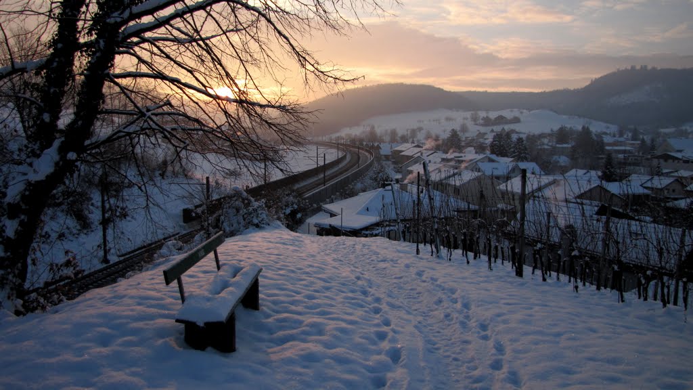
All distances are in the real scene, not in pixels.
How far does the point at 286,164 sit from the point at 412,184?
3426cm

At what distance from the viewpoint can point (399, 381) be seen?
3.63 meters

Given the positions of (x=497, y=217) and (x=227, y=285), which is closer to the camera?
(x=227, y=285)

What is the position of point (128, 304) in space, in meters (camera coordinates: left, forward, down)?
(2.46, 4.18, 1.23)

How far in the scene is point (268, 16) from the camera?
14.6 ft

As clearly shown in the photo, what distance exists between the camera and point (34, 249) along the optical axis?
274 inches

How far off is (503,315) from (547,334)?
2.43 ft

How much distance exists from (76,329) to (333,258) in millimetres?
5946

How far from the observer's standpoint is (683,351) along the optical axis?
13.4ft

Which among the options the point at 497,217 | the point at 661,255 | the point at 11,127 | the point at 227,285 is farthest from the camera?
the point at 497,217

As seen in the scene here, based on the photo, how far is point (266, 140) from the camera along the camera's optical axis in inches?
202

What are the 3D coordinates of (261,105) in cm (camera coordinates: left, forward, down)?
(105, 457, -110)

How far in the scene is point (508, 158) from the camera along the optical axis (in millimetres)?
57656

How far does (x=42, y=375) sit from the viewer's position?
2.75m

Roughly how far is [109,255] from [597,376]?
1790 cm

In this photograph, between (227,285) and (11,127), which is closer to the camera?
(227,285)

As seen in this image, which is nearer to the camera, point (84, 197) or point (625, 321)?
point (625, 321)

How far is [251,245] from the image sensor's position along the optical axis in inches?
341

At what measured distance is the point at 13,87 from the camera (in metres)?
4.57

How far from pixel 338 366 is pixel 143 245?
16316mm

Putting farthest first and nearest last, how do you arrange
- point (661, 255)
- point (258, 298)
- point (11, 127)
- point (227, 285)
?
1. point (11, 127)
2. point (661, 255)
3. point (258, 298)
4. point (227, 285)

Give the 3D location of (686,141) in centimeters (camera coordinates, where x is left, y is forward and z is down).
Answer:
(-6041, 6569, -944)

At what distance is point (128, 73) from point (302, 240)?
7.49 m
